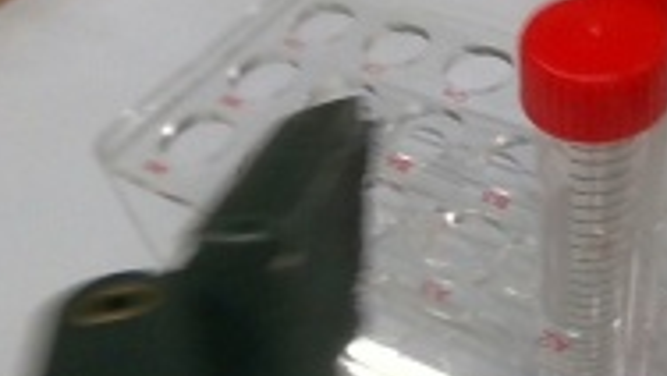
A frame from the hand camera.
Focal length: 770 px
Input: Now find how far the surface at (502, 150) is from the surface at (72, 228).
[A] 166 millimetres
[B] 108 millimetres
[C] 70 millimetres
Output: [A]
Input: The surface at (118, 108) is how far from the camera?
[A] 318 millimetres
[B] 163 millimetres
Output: [A]
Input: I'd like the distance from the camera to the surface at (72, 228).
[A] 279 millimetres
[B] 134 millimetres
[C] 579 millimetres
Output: [A]
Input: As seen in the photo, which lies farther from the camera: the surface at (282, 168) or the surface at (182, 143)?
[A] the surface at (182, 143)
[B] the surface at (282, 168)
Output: [A]
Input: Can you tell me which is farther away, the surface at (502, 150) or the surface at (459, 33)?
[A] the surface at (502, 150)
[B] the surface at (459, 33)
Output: [B]
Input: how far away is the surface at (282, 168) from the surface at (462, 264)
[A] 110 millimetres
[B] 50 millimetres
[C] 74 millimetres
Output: [C]
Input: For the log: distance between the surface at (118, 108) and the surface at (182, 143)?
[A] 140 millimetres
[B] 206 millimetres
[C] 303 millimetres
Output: [A]
